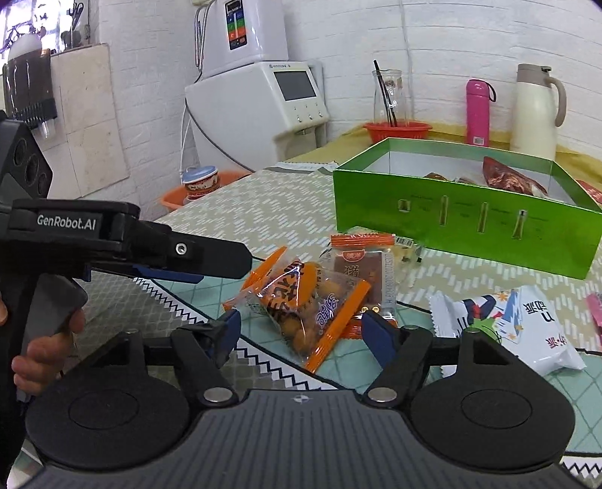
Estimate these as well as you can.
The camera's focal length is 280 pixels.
(1) How far do you reckon the white packet seen at (527,331) is from the brown packet seen at (358,271)? Answer in a sentence.
Solution: The brown packet seen at (358,271) lies at a distance from the white packet seen at (527,331) of about 129 mm.
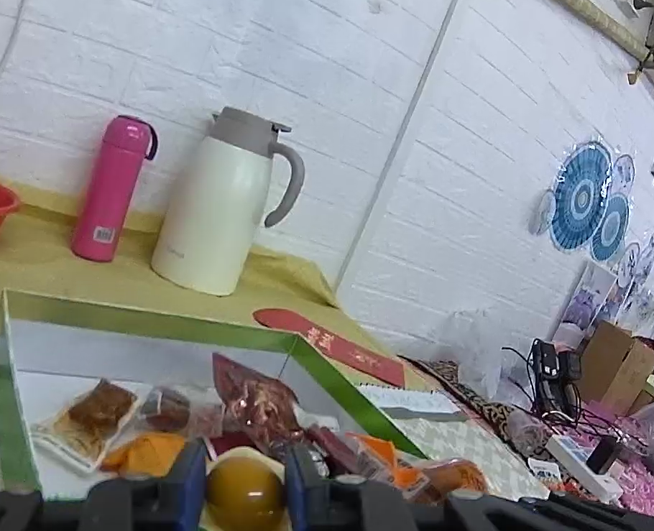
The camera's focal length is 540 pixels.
(2) How far do you reckon the cream thermal jug seen at (220,207) is from the green box seen at (10,394)? Answer in a sentence.
Solution: The green box seen at (10,394) lies at a distance from the cream thermal jug seen at (220,207) of about 485 mm.
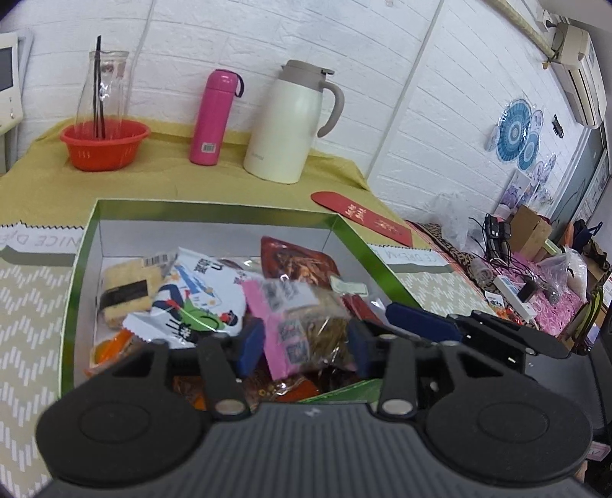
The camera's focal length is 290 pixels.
(3) How far do you reckon pixel (433,294) is from the open green box seen at (346,233)? Answer in a sentence.
Solution: The open green box seen at (346,233) lies at a distance from pixel (433,294) of about 187 mm.
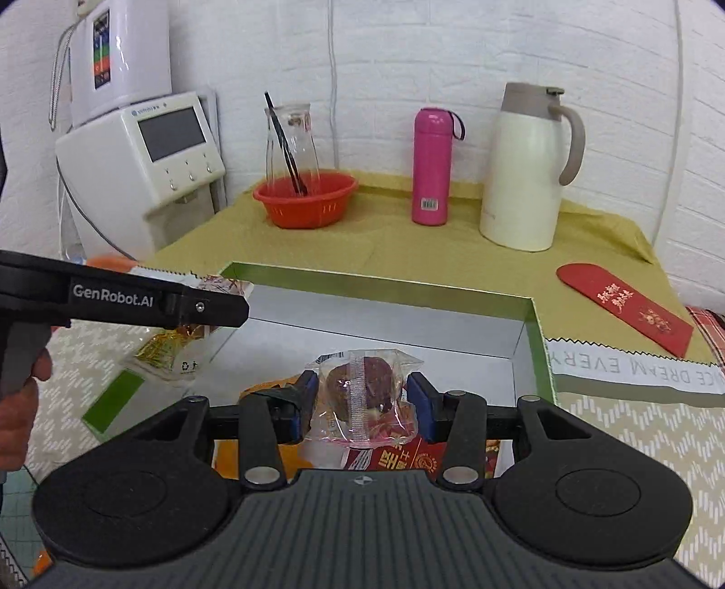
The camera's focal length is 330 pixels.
(4) How far do you reckon the green box seen at (541,349) is from pixel (121,418)? Answer in a sentence.
Solution: Pixel (121,418) lies at a distance from the green box seen at (541,349) of about 295 mm.
